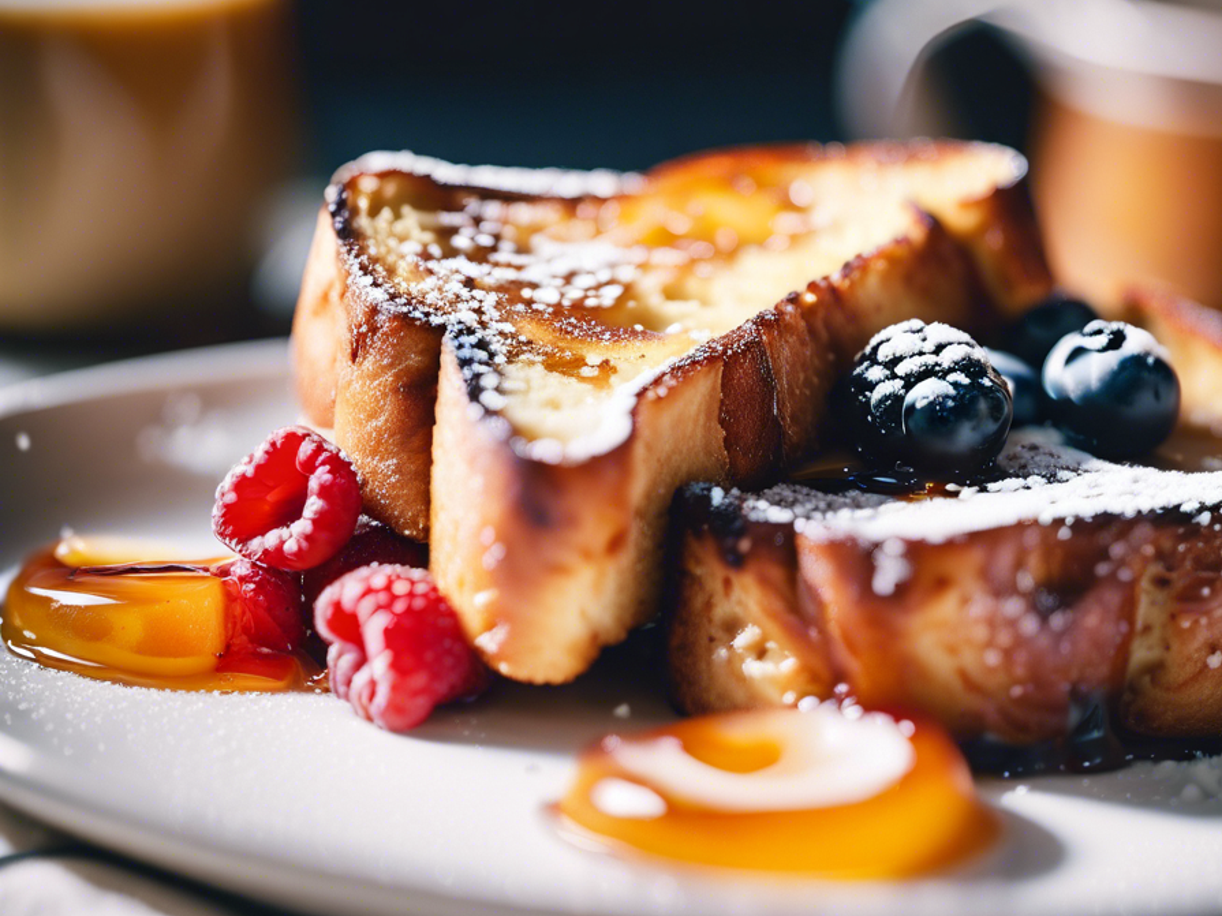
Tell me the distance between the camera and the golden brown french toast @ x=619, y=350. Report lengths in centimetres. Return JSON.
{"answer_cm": 27.8}

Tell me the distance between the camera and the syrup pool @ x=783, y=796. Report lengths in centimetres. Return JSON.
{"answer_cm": 22.8}

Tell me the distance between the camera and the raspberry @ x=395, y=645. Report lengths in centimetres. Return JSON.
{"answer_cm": 24.8}

